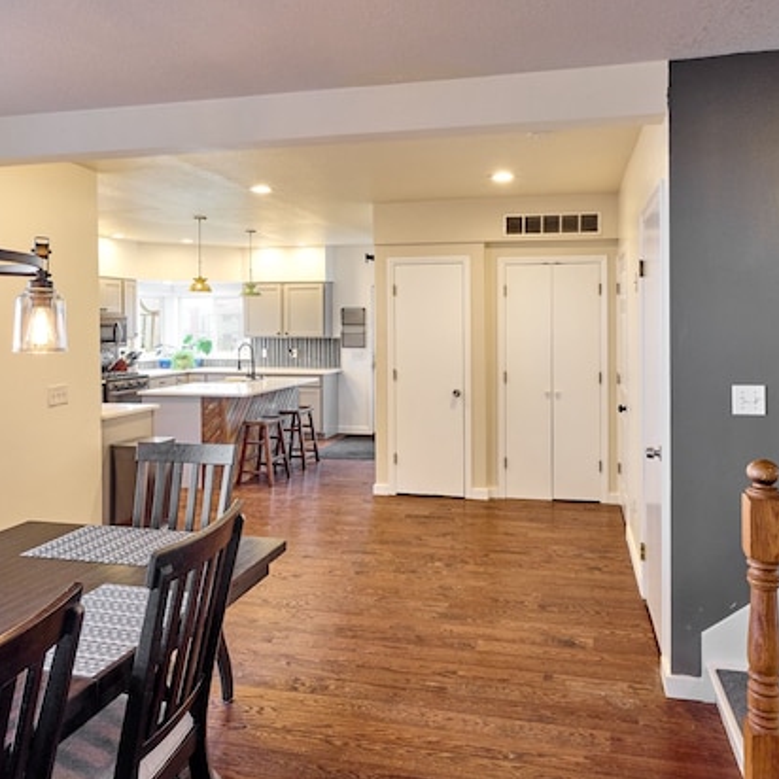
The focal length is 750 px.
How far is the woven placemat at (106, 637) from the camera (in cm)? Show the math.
Edge pixels: (106, 584), (95, 677)
True size ≈ 22.2 cm
Apparent size = √((106 - 95)² + (677 - 584)²) = 94 px
Distance from the camera = focal length · true size / apparent size = 750 · 22.2 / 94 = 177.1 cm
